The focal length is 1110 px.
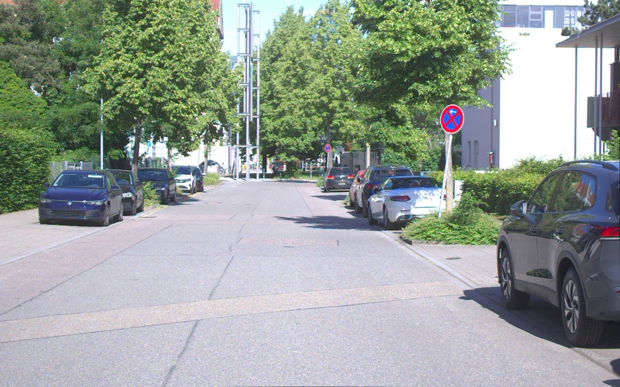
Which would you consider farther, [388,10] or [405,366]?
[388,10]

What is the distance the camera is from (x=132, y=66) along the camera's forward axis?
3856 centimetres

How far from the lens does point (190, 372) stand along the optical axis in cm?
839

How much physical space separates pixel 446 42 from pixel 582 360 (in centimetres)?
1408

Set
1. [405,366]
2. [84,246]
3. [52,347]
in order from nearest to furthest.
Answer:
1. [405,366]
2. [52,347]
3. [84,246]

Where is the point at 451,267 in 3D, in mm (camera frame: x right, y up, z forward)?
(2327, -1250, 17933)

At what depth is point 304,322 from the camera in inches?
444

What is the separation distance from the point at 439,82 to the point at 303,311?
1256 cm

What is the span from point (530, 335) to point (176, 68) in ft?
99.3

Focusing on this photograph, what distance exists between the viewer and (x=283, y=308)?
12189mm

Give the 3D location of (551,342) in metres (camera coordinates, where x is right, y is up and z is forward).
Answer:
(2.29, -1.43, 10.43)

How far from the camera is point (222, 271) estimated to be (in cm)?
1670

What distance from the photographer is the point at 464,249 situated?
2140 cm

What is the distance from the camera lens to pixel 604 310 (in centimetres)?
912

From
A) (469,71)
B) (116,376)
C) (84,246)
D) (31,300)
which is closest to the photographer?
(116,376)

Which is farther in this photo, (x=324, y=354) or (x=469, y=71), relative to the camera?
(x=469, y=71)

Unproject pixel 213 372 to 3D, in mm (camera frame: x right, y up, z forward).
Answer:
(-719, -1392, 8471)

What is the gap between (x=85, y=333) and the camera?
10374mm

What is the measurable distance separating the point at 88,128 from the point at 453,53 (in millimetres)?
32880

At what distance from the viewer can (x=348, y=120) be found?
78.0 meters

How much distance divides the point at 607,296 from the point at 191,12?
3226cm

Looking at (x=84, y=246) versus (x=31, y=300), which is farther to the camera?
(x=84, y=246)

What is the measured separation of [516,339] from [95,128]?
42411 mm
